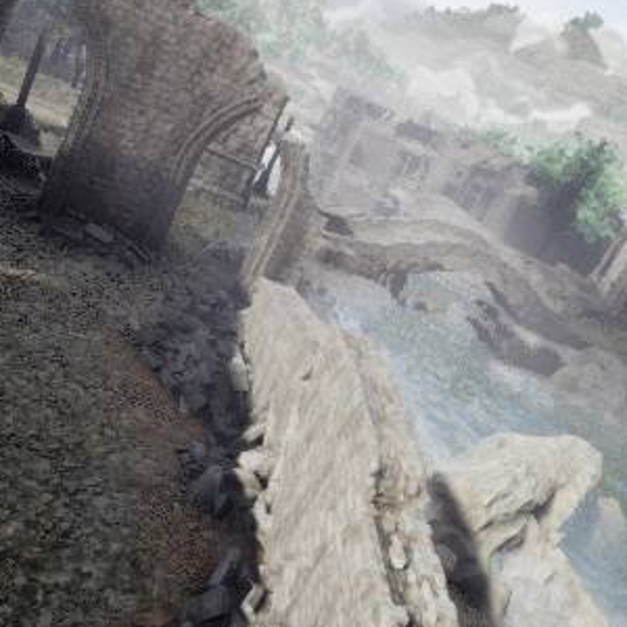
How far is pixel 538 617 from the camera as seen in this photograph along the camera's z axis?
1482 cm

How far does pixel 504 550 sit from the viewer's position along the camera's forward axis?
16.3m

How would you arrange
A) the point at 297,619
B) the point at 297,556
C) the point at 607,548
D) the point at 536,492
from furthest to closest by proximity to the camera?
the point at 607,548 > the point at 536,492 > the point at 297,556 > the point at 297,619

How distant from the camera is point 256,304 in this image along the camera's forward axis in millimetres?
17569

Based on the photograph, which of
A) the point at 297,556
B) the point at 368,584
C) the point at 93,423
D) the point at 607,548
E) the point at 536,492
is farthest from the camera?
the point at 607,548

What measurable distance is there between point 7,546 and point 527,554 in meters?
12.0

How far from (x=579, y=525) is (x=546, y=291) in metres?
32.0

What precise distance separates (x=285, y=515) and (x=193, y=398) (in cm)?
432

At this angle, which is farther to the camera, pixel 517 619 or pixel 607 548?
pixel 607 548

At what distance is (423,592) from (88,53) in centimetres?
1614

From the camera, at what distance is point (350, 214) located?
45667mm

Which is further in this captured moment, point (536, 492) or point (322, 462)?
point (536, 492)

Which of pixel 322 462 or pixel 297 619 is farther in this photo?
pixel 322 462

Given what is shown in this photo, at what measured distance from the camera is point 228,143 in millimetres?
29779

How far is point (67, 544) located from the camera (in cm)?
902

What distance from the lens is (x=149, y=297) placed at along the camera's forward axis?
1787cm

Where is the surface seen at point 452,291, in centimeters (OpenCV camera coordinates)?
(986, -163, 4589)

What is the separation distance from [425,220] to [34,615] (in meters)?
33.8

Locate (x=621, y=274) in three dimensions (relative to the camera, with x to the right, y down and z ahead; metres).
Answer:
(22.43, -2.83, 45.90)

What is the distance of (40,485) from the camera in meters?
9.79

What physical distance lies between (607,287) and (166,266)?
1863 inches

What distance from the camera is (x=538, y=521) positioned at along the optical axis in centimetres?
1763

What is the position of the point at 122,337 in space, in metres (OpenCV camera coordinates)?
(-3.95, 0.44, 14.98)
